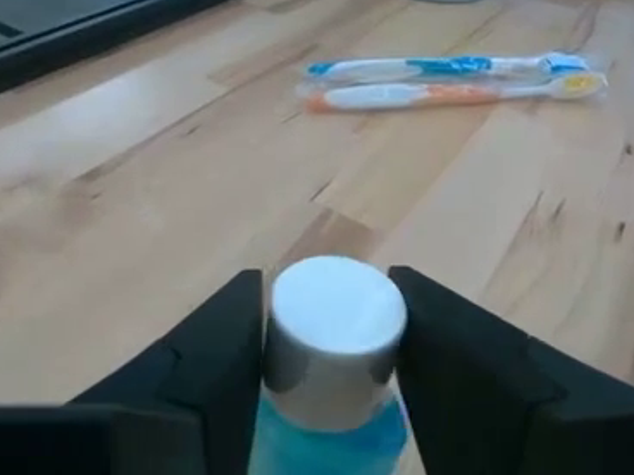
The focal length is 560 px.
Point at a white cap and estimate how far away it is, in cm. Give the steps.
Location: (338, 307)
Endpoints: (323, 429), (345, 258)
Span in pixels = √((345 − 323)² + (429 − 258)²) = 172 px
Physical span ≈ 2.8 cm
Distance = focal length × physical span ÷ span in pixels = 560 × 2.8 ÷ 172 = 9.1 cm
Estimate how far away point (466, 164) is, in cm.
28.4
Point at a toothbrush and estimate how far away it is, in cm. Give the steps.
Location: (385, 95)
Endpoints: (305, 100), (604, 84)
Span in pixels = √((604 − 305)² + (100 − 84)²) = 299 px
Physical span ≈ 18.4 cm
Distance = focal length × physical span ÷ span in pixels = 560 × 18.4 ÷ 299 = 34.5 cm
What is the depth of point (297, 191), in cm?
25.8
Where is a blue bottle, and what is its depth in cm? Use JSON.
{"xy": [331, 422], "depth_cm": 9.0}
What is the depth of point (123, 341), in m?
0.189
